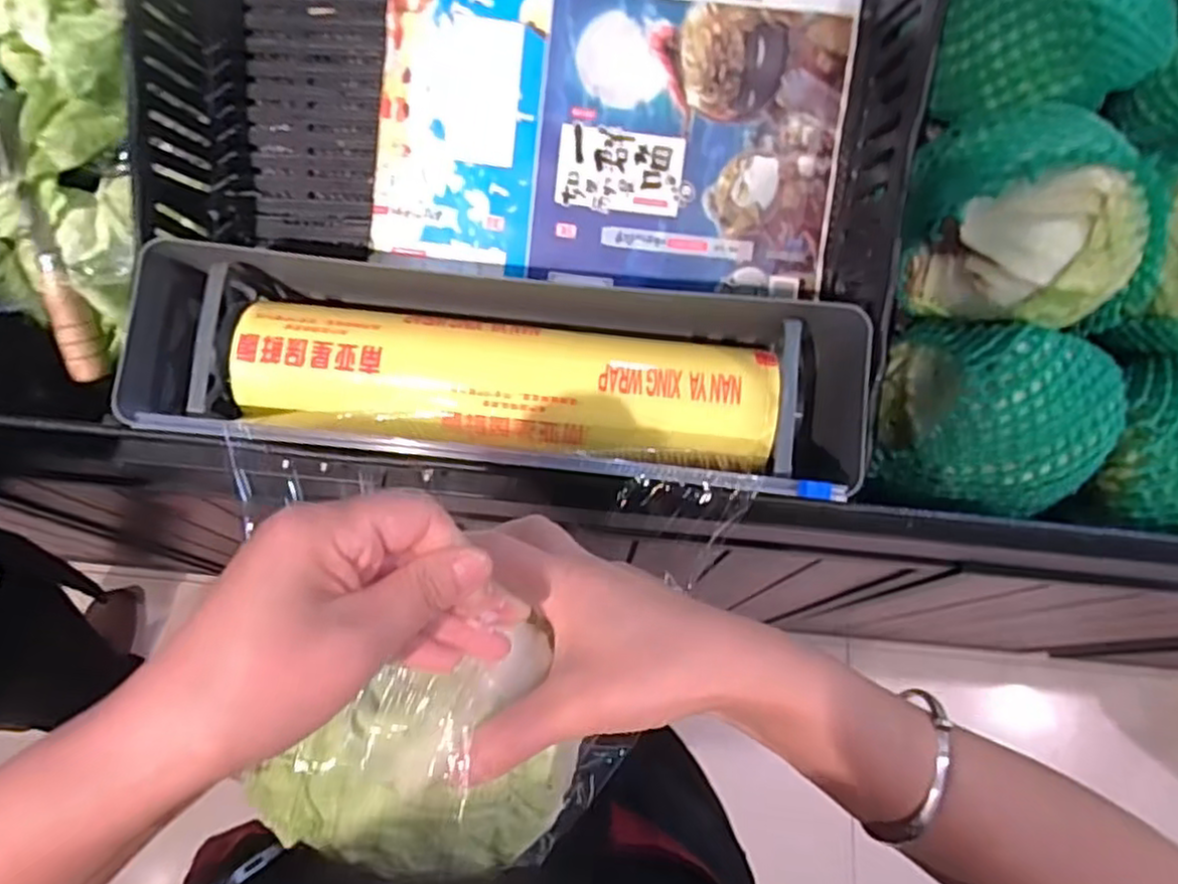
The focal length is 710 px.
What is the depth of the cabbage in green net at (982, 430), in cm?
47.5
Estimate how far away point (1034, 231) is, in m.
0.414
